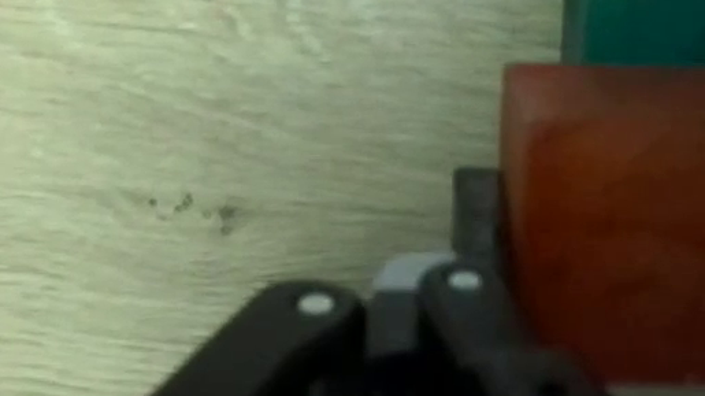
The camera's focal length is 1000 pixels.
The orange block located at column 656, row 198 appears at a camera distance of 13.2 cm.
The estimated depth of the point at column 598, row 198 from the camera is 13.3 cm.
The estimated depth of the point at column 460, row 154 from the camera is 22.5 cm.
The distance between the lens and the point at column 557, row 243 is 13.6 cm.
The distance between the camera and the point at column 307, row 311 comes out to 11.8 cm.
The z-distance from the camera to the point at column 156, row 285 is 24.7 cm.
